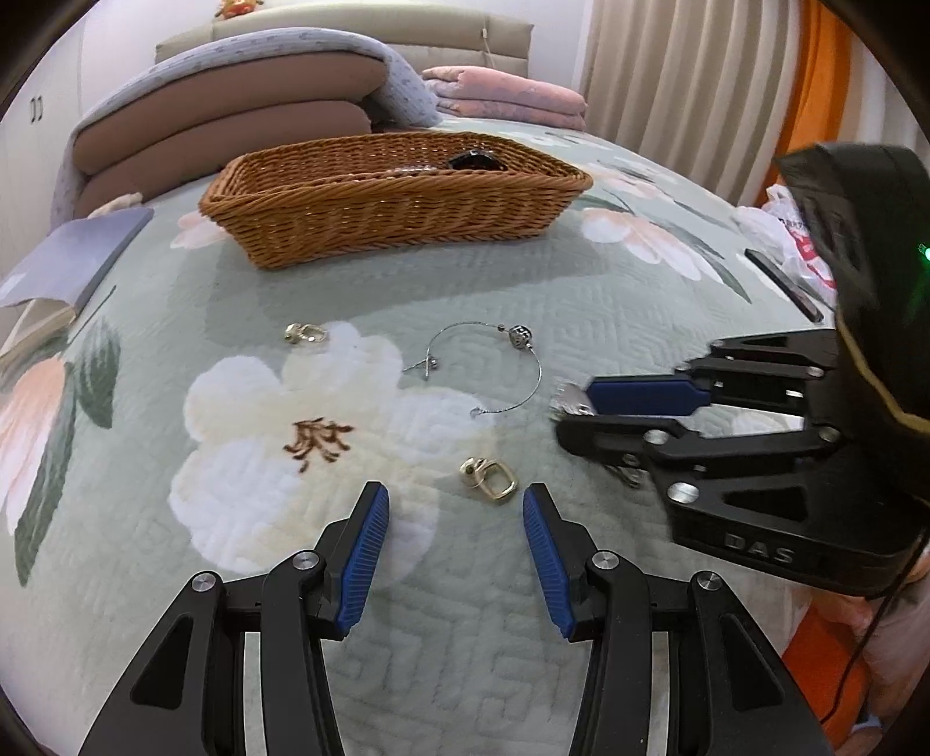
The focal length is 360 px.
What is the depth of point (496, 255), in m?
0.242
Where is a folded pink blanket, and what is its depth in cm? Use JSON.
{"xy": [507, 95], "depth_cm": 95.5}
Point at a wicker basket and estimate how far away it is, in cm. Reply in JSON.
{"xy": [396, 204], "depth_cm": 19.4}
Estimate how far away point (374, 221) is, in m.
0.203
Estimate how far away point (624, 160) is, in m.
0.768
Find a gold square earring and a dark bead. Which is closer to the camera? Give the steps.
Gold square earring: at (492, 477), depth ≈ 13.3 cm
Dark bead: at (521, 337), depth ≈ 17.8 cm
Depths: 13.3 < 17.8
Closer: gold square earring
